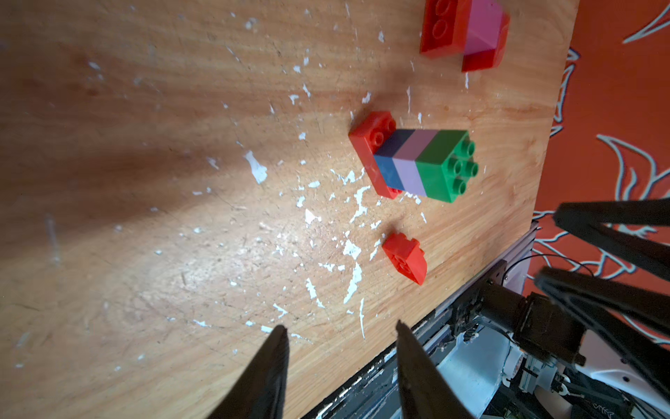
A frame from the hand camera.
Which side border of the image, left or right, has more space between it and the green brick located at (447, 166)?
Left.
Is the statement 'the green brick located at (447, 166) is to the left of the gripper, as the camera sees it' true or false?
False.
